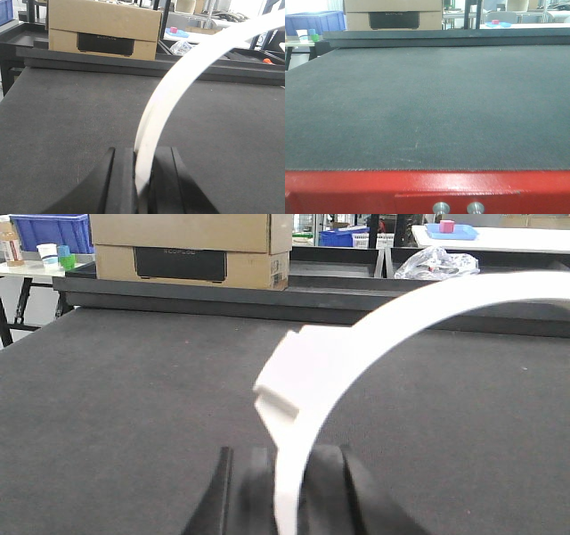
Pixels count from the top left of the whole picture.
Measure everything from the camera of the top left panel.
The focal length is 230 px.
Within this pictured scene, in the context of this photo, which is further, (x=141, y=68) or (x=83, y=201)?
(x=141, y=68)

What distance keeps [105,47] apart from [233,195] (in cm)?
74.1

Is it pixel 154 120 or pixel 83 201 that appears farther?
pixel 154 120

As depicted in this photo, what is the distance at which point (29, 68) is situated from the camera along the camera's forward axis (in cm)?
93.3

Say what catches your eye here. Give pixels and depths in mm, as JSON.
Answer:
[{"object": "white curved PVC pipe", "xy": [180, 85], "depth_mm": 93}]

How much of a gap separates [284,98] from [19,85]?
1.131m

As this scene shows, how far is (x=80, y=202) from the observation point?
2.78 inches

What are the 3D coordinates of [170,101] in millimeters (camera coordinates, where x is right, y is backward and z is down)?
(12, -93, -2)

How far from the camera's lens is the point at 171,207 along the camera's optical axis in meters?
0.073

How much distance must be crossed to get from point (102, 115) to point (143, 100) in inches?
7.46

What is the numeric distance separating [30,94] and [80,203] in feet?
2.503

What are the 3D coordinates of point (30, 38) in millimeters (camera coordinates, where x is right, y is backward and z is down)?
(-754, -1496, -461)

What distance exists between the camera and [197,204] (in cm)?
7.4

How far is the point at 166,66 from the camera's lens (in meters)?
1.041

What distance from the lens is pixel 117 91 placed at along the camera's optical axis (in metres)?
0.864

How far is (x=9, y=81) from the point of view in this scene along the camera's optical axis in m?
1.383

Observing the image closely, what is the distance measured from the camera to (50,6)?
2.795 feet

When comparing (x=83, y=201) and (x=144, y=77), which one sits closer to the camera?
(x=83, y=201)
